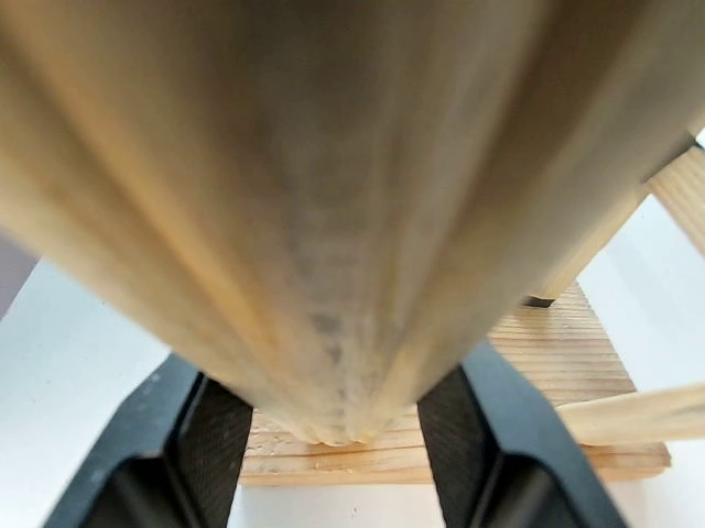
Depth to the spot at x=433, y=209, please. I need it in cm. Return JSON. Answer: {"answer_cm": 4.2}
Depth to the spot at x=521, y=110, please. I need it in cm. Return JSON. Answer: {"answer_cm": 3.8}
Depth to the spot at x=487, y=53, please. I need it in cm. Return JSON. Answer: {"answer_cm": 3.6}
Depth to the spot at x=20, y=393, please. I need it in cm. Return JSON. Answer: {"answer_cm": 18.4}
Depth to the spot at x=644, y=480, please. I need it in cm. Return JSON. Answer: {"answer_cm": 16.9}
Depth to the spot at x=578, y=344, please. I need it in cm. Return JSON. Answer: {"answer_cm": 20.2}
